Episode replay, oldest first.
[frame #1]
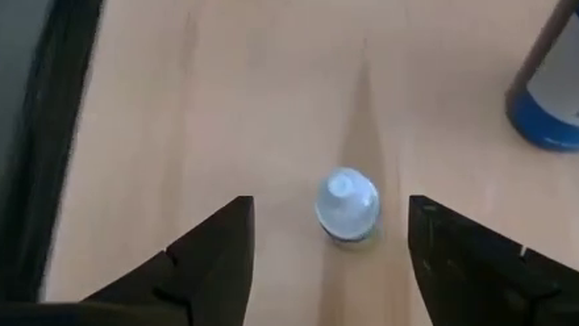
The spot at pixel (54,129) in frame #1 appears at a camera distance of 18.6 cm.
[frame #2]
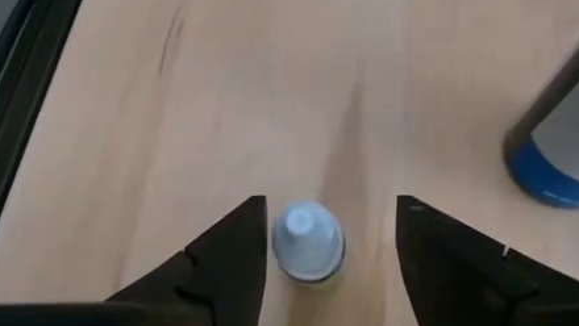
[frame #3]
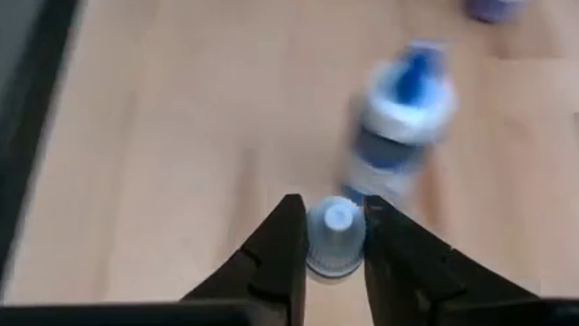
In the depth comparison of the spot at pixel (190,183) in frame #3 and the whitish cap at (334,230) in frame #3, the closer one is the whitish cap at (334,230) in frame #3.
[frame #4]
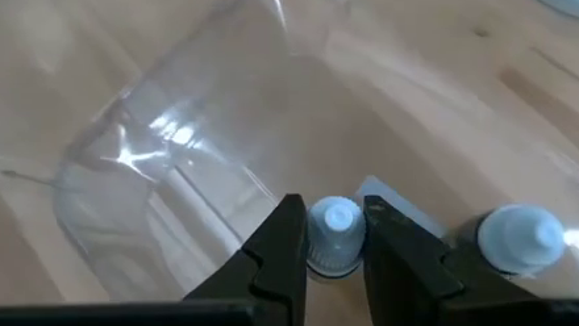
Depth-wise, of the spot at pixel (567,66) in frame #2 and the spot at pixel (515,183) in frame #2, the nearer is the spot at pixel (567,66) in frame #2.
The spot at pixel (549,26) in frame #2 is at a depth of 15.5 cm.
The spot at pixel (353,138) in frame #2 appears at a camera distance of 14.8 cm.
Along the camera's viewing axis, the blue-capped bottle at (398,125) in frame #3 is 15.1 cm out.
